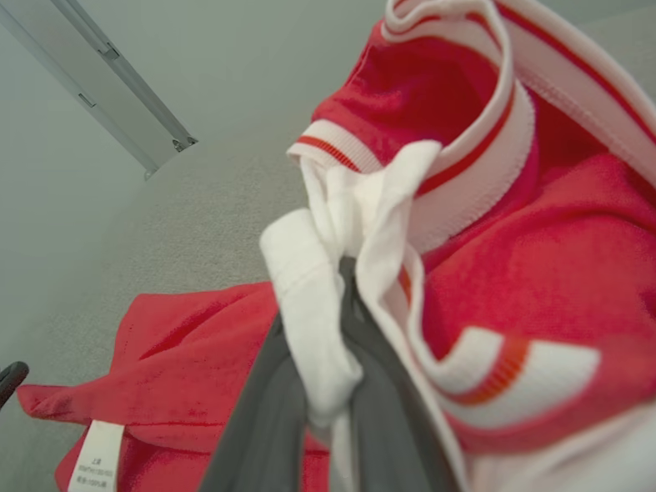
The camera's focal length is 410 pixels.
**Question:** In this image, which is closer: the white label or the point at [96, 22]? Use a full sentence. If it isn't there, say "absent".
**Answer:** Of the point at [96, 22] and the white label, the one nearer the lens is the white label.

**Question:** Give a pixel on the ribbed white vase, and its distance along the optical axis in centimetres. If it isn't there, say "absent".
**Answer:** absent

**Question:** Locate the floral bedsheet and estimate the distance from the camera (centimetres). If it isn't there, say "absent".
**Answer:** absent

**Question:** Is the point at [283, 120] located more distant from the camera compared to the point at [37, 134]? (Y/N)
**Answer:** N

